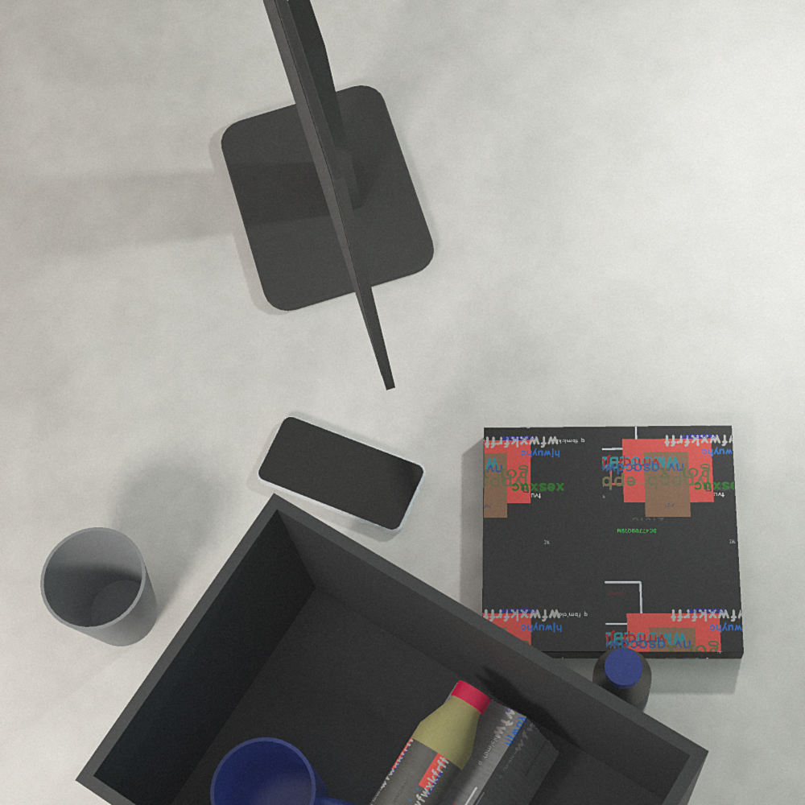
The monitor at (296, 196) and the spot at (476, 653): which of them is farther from the lens?
Options: the monitor at (296, 196) | the spot at (476, 653)
the monitor at (296, 196)
the depth at the cup at (100, 587)?
Options: 0.94 meters | 2.42 meters | 0.58 meters | 1.51 meters
1.51 meters
Which of the spot at (348, 113) and the spot at (508, 677) is at the greater distance from the camera?
Options: the spot at (348, 113) | the spot at (508, 677)
the spot at (348, 113)
How far does the camera sit from the bottle at (435, 752)?
Options: 0.85 meters | 1.30 meters
1.30 meters
What's the depth to the box at (613, 540)?
Options: 2.26 meters | 1.47 meters | 5.35 meters | 3.47 meters
1.47 meters
